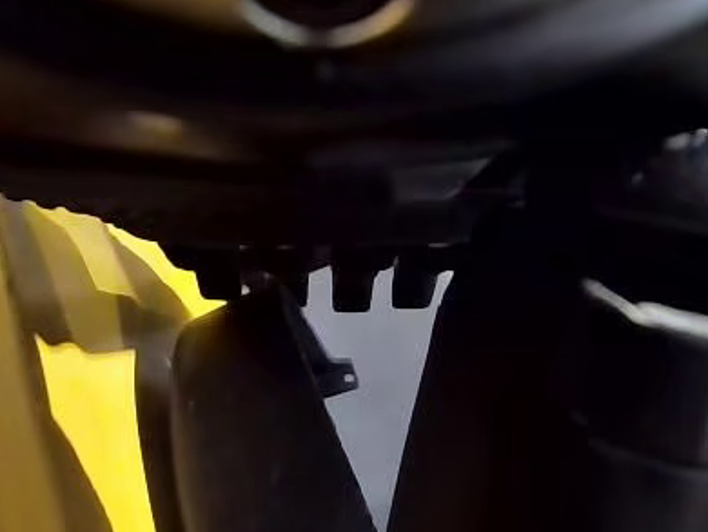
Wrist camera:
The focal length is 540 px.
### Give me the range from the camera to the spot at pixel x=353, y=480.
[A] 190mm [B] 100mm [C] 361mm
[B]

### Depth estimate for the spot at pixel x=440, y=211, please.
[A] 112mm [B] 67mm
[B]

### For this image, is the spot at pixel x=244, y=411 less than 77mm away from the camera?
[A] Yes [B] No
[B]

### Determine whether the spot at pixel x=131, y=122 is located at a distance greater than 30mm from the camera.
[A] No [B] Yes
[B]

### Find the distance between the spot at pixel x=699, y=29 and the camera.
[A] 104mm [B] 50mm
[B]

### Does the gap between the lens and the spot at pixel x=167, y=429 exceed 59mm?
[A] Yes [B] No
[A]

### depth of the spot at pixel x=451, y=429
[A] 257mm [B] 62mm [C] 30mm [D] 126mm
[B]

